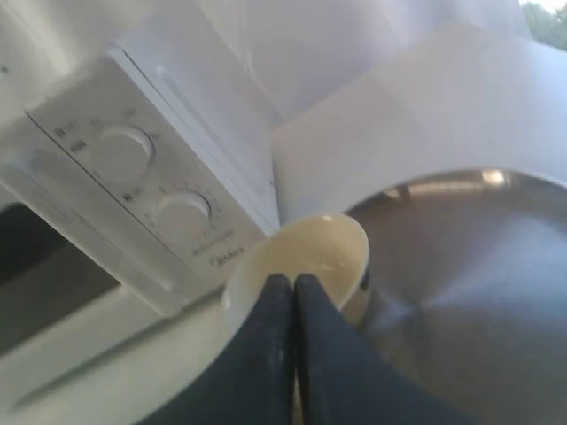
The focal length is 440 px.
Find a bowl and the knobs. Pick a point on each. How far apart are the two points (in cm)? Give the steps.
Bowl: pixel (322, 243), depth ≈ 35.3 cm
Knobs: pixel (120, 155), depth ≈ 33.4 cm
Offset across the image ≈ 17.1 cm
Depth offset = 35.3 − 33.4 = 1.9 cm
Straight-line distance = √(offset across the image² + depth offset²) = √(17.1² + 1.9²) = 17.2 cm
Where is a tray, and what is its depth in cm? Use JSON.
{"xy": [470, 283], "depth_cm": 28.5}
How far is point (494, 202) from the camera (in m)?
0.32
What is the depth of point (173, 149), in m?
0.34
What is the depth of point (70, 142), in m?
0.33
